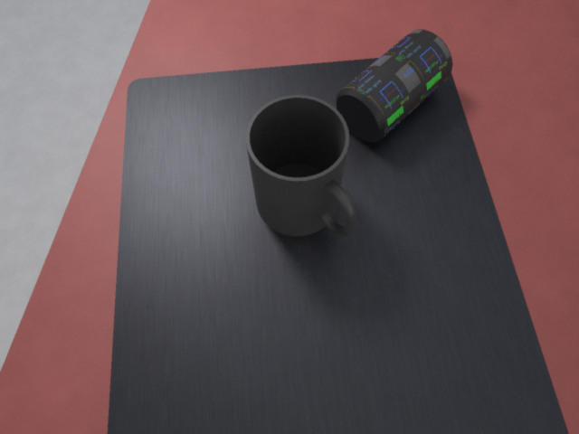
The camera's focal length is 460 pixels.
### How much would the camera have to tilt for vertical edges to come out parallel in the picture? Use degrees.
about 65 degrees

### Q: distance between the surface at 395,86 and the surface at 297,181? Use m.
about 0.175 m

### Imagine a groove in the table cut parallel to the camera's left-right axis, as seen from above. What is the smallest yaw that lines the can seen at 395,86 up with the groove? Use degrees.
about 45 degrees

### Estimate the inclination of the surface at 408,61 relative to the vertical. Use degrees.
about 84 degrees

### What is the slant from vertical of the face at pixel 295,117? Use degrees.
about 0 degrees

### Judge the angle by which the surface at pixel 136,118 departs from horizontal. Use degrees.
about 0 degrees

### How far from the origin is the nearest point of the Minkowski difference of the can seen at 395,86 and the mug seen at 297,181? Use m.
about 0.056 m

